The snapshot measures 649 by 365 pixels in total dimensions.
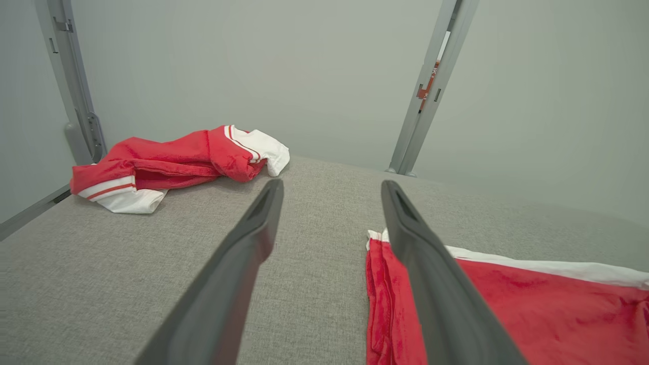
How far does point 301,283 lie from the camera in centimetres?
22.8

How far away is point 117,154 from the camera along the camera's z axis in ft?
0.957

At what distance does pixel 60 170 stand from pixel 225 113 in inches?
18.59

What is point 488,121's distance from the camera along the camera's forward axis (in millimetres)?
685

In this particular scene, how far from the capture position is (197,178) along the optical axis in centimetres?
31.9

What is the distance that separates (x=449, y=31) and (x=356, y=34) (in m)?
0.231

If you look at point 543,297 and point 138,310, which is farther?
point 543,297

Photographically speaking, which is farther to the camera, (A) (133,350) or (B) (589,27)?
(B) (589,27)

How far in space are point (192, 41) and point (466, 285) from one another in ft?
2.652

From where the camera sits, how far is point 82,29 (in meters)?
0.656

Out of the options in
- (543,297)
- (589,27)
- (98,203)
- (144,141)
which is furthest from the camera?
(589,27)

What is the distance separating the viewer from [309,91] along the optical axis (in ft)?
2.268

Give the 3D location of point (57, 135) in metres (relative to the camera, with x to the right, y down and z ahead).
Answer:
(-0.709, -0.103, 0.624)

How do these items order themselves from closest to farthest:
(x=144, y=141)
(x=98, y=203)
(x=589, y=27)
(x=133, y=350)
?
1. (x=133, y=350)
2. (x=98, y=203)
3. (x=144, y=141)
4. (x=589, y=27)

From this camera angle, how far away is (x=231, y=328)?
6.1 centimetres

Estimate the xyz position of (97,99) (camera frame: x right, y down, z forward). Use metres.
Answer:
(-0.720, -0.238, 0.758)

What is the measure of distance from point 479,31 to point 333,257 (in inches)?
25.87

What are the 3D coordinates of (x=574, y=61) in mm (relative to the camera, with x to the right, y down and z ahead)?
(634, -285, 592)

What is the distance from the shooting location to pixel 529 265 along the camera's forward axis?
0.833 feet

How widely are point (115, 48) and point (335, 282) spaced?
0.880 metres

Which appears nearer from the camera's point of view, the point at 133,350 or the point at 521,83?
the point at 133,350

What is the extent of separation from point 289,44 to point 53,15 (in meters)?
0.605

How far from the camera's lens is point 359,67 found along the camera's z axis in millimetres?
651
